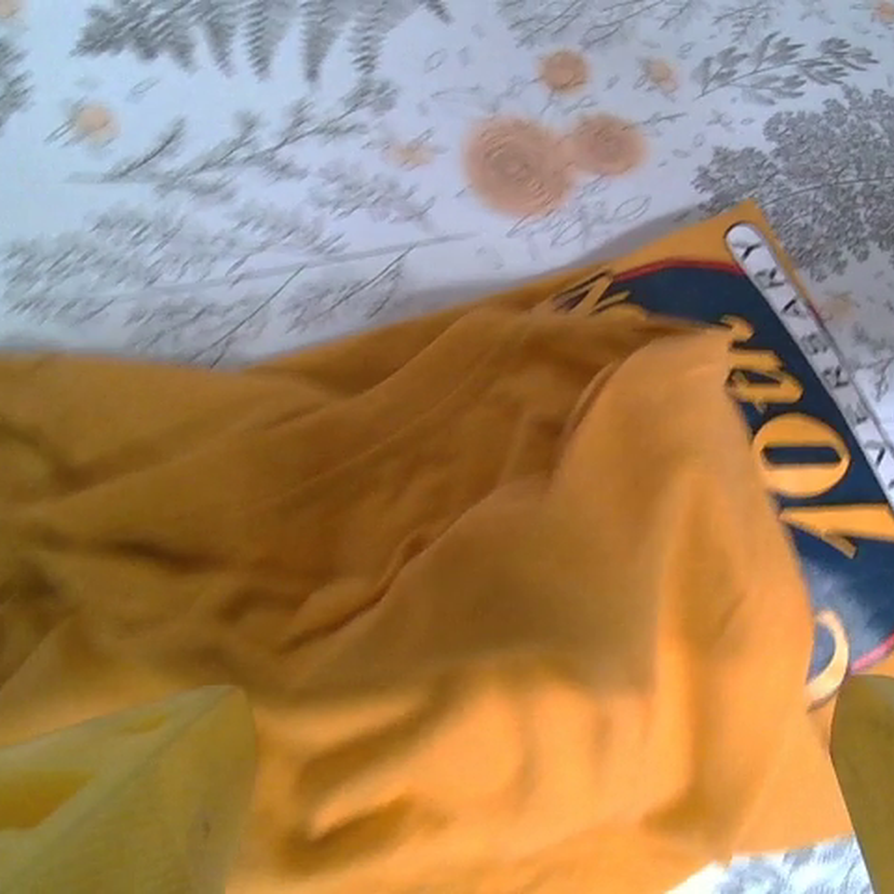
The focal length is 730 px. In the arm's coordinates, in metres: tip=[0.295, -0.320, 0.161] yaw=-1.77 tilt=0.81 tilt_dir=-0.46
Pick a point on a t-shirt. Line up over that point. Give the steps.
T-shirt: at (483, 541)
Going straight down, the gripper lands at: (458, 703)
Offset right in the picture ≈ 0.004 m
Offset up in the picture ≈ 0.036 m
Picture right, in the arm's axes = (cos(yaw), sin(yaw)) = (cos(-1.77), sin(-1.77)) = (-0.198, -0.980)
Picture up, in the arm's axes = (-sin(yaw), cos(yaw)) = (0.980, -0.198)
Move = offset right × picture right + offset up × picture up = 0.004 × (-0.198, -0.980) + 0.036 × (0.980, -0.198) = (0.034, -0.011) m
New position = tip + move = (0.295, -0.320) + (0.034, -0.011) = (0.329, -0.331) m
Distance to move = √(0.034² + (-0.011)²) = 0.036 m
Lined up already (within 0.02 m)? 0.036 ≥ 0.02, so no
